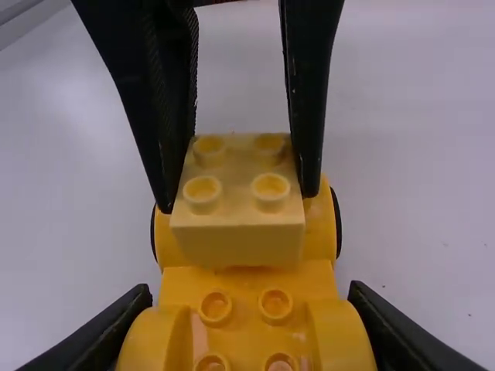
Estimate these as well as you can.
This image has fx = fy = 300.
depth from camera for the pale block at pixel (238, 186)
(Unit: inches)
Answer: About 3.2 inches from the camera.
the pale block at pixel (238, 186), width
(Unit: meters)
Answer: 0.033 meters or so.
